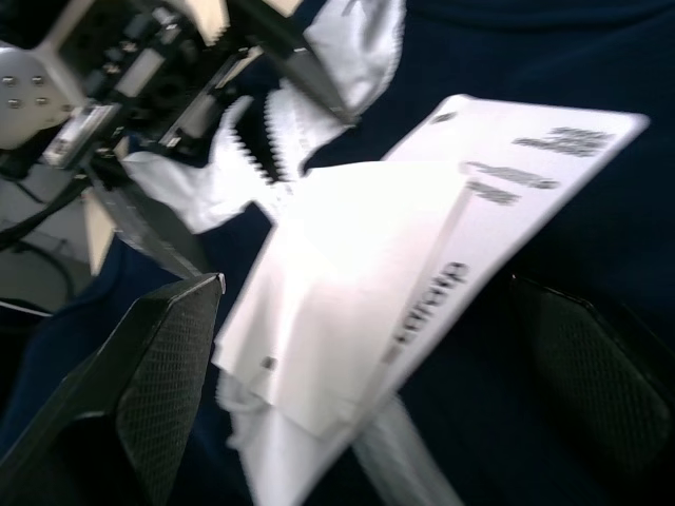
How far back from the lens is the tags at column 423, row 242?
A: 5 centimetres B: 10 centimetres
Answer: B
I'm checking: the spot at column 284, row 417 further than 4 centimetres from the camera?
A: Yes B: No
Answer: A
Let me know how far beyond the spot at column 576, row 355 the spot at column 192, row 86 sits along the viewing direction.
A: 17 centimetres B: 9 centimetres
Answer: B
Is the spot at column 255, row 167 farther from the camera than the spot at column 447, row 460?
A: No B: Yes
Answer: B
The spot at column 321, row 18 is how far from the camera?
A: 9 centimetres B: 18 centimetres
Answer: B
